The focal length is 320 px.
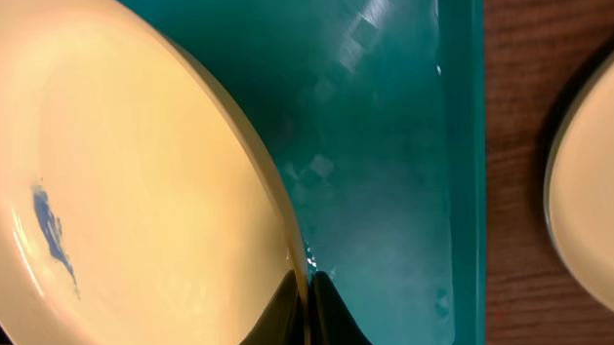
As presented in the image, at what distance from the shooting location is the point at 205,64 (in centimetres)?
19.6

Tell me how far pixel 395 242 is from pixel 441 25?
0.129 m

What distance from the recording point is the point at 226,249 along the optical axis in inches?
4.76

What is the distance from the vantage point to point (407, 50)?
16.7cm

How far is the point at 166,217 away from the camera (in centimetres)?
12.5

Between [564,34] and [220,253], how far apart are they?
187 millimetres

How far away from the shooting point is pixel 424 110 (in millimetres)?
175

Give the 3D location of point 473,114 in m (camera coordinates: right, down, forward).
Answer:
(0.085, -0.030, 0.161)

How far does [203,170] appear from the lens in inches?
4.43

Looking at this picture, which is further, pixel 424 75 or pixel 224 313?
pixel 424 75

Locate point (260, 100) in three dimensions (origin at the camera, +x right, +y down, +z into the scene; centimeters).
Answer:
(-2.9, -4.4, 19.6)

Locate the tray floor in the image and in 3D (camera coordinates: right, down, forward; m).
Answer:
[387,144], at (0.047, -0.016, 0.186)

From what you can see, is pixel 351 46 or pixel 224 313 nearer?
pixel 224 313

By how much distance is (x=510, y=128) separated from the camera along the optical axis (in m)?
0.169

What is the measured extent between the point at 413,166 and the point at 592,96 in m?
0.087

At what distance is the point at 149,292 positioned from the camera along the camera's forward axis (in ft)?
0.472

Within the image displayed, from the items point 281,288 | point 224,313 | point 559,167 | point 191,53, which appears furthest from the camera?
point 191,53

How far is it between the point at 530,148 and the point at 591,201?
42 millimetres
